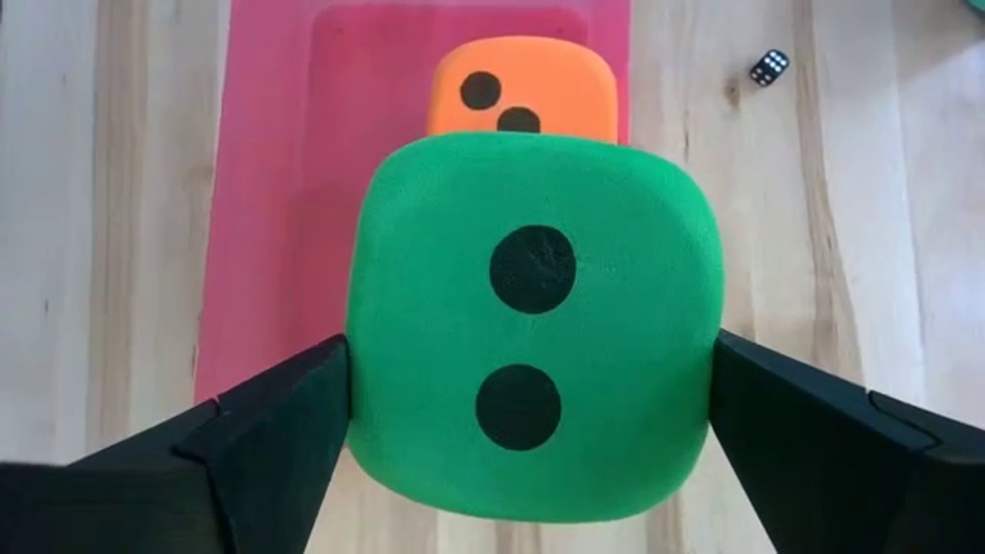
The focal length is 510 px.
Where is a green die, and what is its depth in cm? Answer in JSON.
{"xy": [531, 328], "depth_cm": 9.8}
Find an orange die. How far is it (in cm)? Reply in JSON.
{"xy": [517, 83], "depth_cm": 20.7}
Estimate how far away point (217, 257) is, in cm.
29.1
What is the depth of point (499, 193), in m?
0.097
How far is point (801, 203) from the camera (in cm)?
27.8
